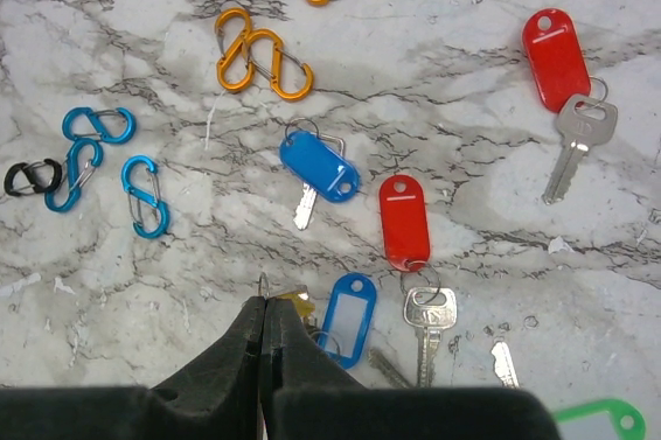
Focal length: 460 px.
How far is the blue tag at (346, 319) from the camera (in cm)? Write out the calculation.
Physical span ≈ 2.3 cm
Edges: (326, 313), (370, 326)
Span in pixels = √((370 - 326)² + (326 - 313)²) = 46 px
Distance = focal length × physical span / span in pixels = 460 × 2.3 / 46 = 23.0 cm
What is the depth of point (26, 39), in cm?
31.5
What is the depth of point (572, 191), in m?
0.212
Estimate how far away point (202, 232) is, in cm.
26.0
